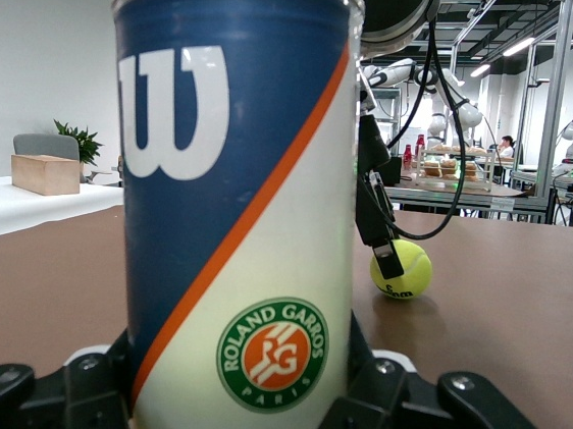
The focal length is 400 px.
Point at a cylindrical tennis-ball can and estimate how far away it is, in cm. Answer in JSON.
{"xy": [237, 49], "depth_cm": 8.4}
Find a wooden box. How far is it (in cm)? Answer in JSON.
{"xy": [44, 174], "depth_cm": 103.7}
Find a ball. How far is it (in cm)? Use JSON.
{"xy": [405, 286], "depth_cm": 42.7}
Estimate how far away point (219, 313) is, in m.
0.091
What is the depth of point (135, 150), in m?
0.095
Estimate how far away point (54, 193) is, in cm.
105.2
